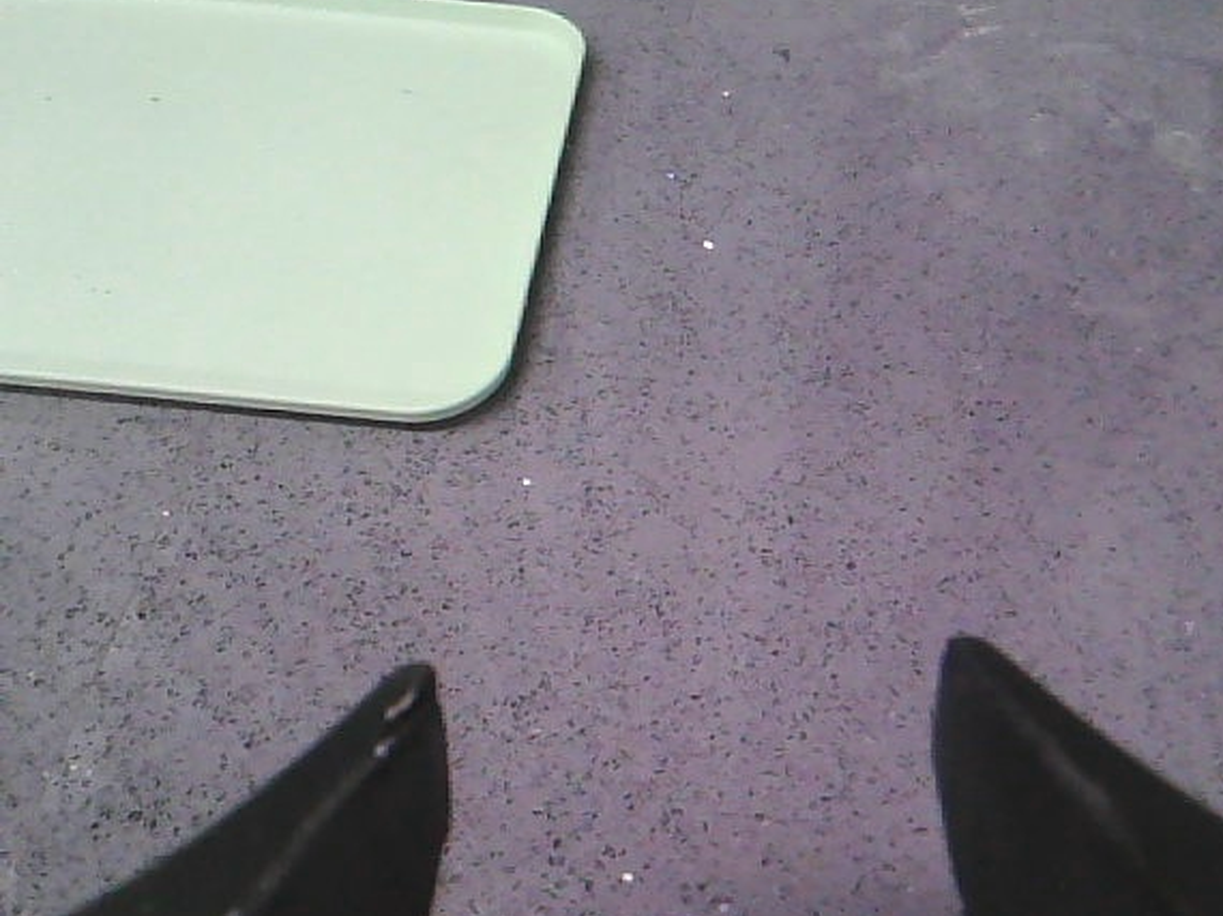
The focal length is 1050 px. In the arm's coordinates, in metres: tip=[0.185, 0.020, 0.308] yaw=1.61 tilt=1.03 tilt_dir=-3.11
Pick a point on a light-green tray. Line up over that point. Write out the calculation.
Light-green tray: pixel (273, 187)
Spot straight below the gripper: below the image
Gap right in the image ≈ -0.181 m
Gap up in the image ≈ 0.325 m
Image right, in the arm's axes = (cos(yaw), sin(yaw)) = (cos(1.61), sin(1.61)) = (-0.039, 0.999)
Image up, in the arm's axes = (-sin(yaw), cos(yaw)) = (-0.999, -0.039)
Move = gap right × image right + gap up × image up = -0.181 × (-0.039, 0.999) + 0.325 × (-0.999, -0.039) = (-0.318, -0.193) m
Goal = tip + move = (0.185, 0.020) + (-0.318, -0.193) = (-0.133, -0.173) m
Length of the move = √((-0.318)² + (-0.193)²) = 0.372 m
Already lined up (within 0.02 m)? 0.372 ≥ 0.02, so no
